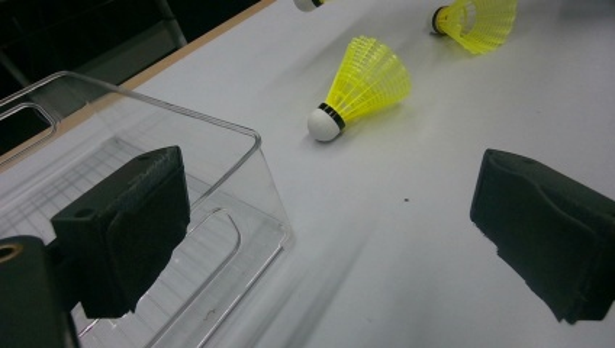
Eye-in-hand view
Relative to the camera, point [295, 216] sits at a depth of 20.9 centimeters.
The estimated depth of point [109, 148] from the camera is 31.8 centimeters.
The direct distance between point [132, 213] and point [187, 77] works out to 38.3 centimeters.
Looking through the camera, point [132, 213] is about 6.8 centimeters away.
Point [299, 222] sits 20.5 centimeters from the camera.
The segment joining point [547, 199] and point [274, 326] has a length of 13.7 centimeters.
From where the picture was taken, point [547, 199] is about 6.6 centimeters away.
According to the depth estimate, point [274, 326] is 16.0 centimeters from the camera.
